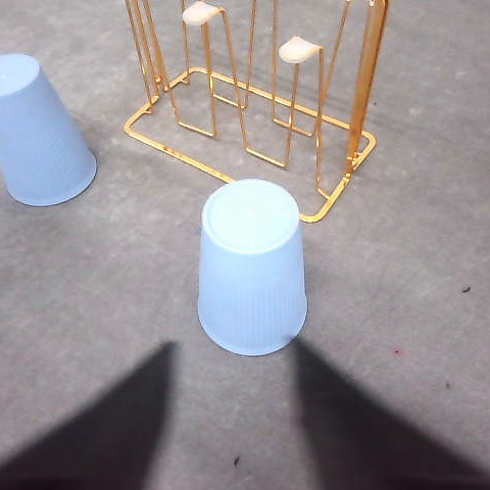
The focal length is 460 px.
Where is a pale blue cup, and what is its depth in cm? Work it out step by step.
Pixel: (251, 308)
Endpoints: (199, 267), (303, 267)
Apparent size = 303 − 199 = 104 px
Actual size ≈ 6.5 cm
Depth = focal length × actual size ÷ apparent size = 460 × 6.5 ÷ 104 = 28.8 cm
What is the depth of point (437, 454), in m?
0.07
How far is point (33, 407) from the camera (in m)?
0.31
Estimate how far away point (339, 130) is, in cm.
46.0
